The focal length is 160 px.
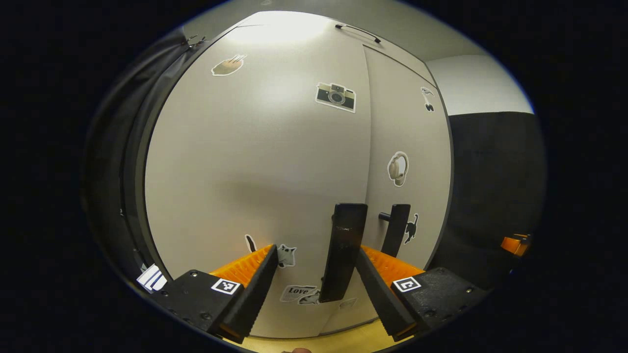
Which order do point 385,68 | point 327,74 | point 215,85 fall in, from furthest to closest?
point 385,68
point 327,74
point 215,85

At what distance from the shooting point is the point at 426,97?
21.3cm

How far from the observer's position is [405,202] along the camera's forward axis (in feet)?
0.63

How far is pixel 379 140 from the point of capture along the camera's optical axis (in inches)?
6.92

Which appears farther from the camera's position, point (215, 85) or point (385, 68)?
point (385, 68)

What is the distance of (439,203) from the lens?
0.22 meters

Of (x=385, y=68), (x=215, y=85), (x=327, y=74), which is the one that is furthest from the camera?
(x=385, y=68)

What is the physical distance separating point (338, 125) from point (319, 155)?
0.04 m

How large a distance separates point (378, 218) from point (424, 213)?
0.349 feet

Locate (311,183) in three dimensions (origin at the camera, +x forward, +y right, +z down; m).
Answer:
(0.152, -0.002, 0.005)

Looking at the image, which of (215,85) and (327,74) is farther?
(327,74)

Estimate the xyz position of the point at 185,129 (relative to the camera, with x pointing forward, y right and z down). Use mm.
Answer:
(118, -136, -60)

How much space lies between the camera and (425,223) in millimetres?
210

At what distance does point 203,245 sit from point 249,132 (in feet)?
0.47

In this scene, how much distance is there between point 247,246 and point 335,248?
0.09 meters

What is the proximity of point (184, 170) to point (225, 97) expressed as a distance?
0.10m

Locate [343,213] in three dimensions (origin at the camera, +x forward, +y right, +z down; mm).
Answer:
(117, 23, 30)

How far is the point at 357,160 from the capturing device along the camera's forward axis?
6.50 inches

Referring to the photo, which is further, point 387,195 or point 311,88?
point 387,195

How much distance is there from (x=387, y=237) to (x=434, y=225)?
17.4cm

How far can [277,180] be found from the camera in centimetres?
14.4

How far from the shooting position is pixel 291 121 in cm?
14.6

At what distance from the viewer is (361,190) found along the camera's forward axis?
0.17 m
